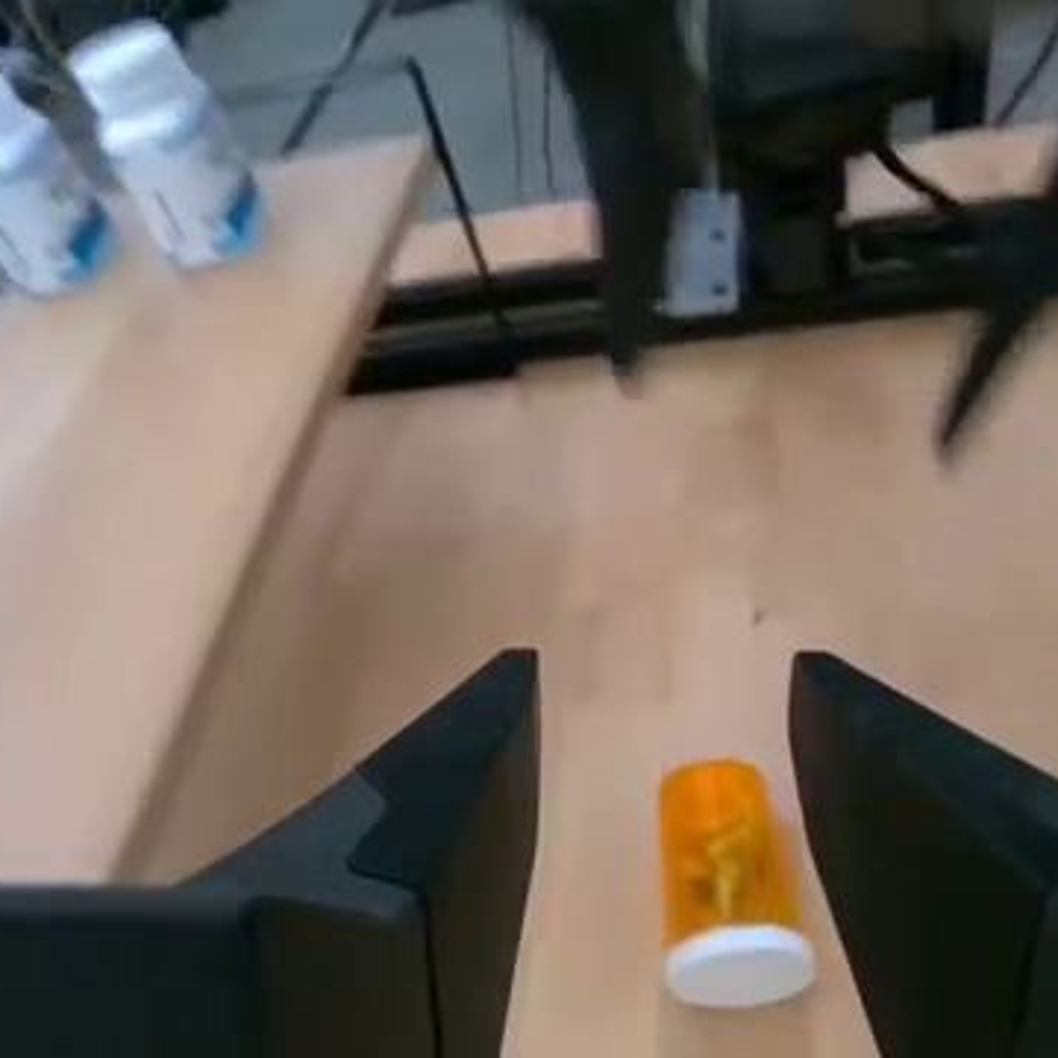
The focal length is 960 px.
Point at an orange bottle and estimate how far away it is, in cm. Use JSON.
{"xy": [739, 953], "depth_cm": 27.7}
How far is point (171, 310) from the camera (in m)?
0.39
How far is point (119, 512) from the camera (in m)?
0.31
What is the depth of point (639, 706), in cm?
38.5
